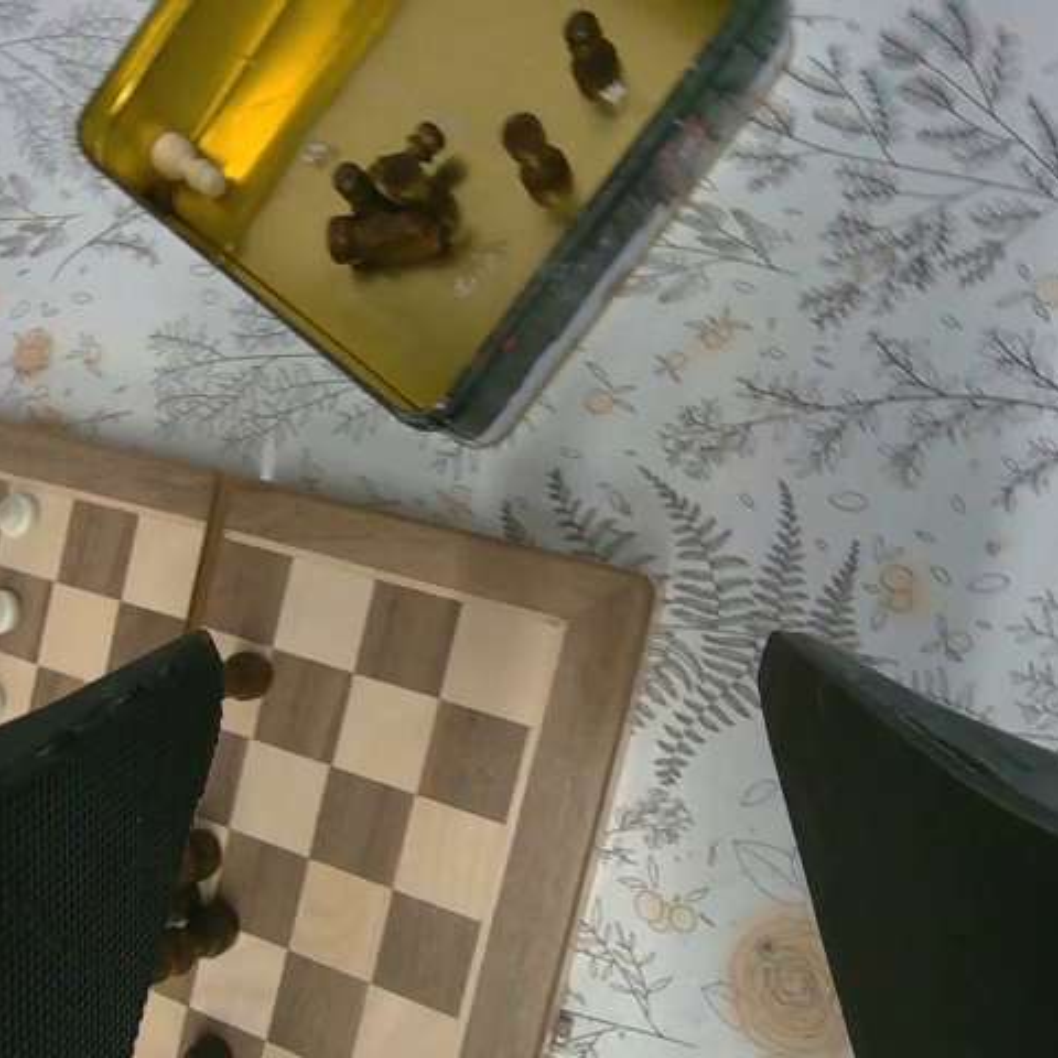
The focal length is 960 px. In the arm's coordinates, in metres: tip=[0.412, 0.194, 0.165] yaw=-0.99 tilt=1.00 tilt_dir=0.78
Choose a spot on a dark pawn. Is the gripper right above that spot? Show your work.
Dark pawn: pixel (538, 155)
Going straight down, the gripper lands at: (639, 644)
Error right in the image ≈ -0.028 m
Error up in the image ≈ 0.151 m
Image right, in the arm's axes = (cos(yaw), sin(yaw)) = (cos(-0.99), sin(-0.99)) = (0.549, -0.836)
Image up, in the arm's axes = (-sin(yaw), cos(yaw)) = (0.836, 0.549)
Move = error right × image right + error up × image up = -0.028 × (0.549, -0.836) + 0.151 × (0.836, 0.549) = (0.111, 0.106) m
Target = tip + move = (0.412, 0.194) + (0.111, 0.106) = (0.523, 0.300) m
Length of the move = √(0.111² + 0.106²) = 0.153 m
Lined up (within 0.02 m)? 0.153 ≥ 0.02, so no
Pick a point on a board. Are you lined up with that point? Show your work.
Board: pixel (415, 765)
Going straight down, the gripper lands at: (639, 644)
Error right in the image ≈ -0.070 m
Error up in the image ≈ -0.038 m
Image right, in the arm's axes = (cos(yaw), sin(yaw)) = (cos(-0.99), sin(-0.99)) = (0.549, -0.836)
Image up, in the arm's axes = (-sin(yaw), cos(yaw)) = (0.836, 0.549)
Move = error right × image right + error up × image up = -0.070 × (0.549, -0.836) + (-0.038) × (0.836, 0.549) = (-0.070, 0.038) m
Target = tip + move = (0.412, 0.194) + (-0.070, 0.038) = (0.342, 0.232) m
Length of the move = √((-0.070)² + 0.038²) = 0.080 m
Lined up (within 0.02 m)? 0.080 ≥ 0.02, so no
